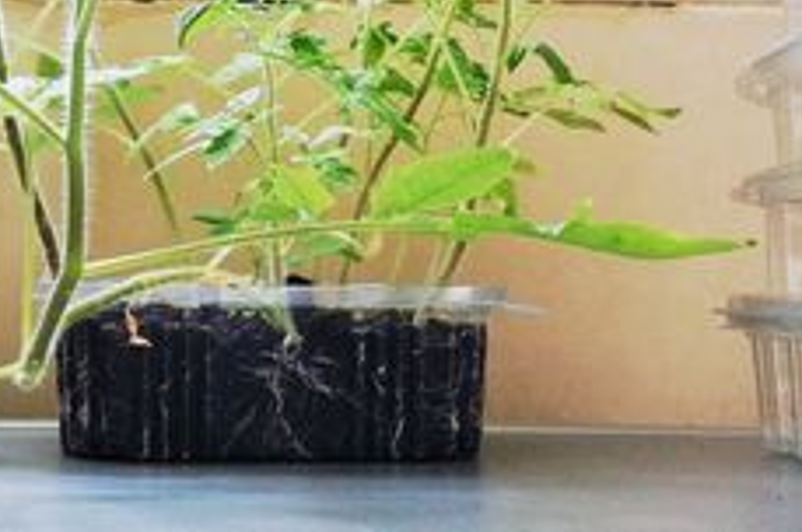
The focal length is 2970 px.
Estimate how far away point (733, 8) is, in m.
1.035
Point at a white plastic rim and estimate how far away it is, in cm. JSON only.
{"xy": [320, 295], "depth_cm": 83.6}
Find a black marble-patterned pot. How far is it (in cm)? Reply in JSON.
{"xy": [278, 376], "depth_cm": 83.5}
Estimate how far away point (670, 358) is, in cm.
101.0
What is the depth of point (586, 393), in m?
1.004
